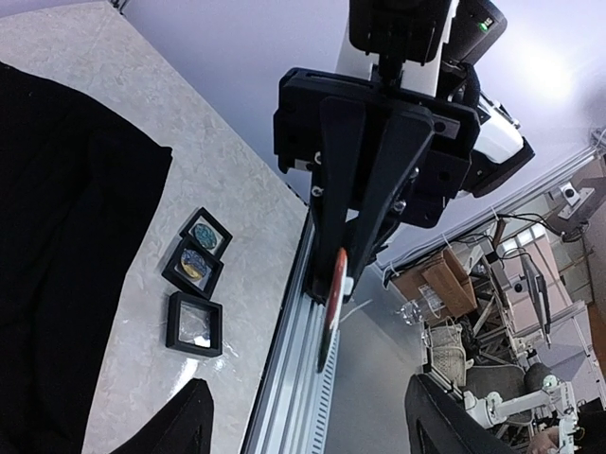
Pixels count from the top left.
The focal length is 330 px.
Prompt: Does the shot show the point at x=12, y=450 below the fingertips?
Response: yes

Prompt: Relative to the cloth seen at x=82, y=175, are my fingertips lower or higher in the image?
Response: lower

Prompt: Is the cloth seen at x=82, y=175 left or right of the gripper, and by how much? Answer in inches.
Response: left: 10.7 inches

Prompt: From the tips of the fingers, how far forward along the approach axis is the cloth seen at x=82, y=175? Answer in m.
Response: roughly 0.276 meters

